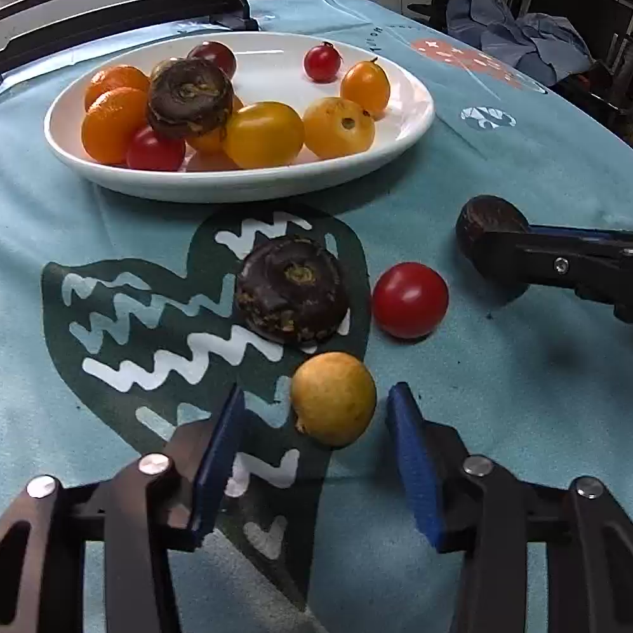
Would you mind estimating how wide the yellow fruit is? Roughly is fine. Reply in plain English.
26mm
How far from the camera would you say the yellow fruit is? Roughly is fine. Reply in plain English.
It's roughly 110mm from the lens.
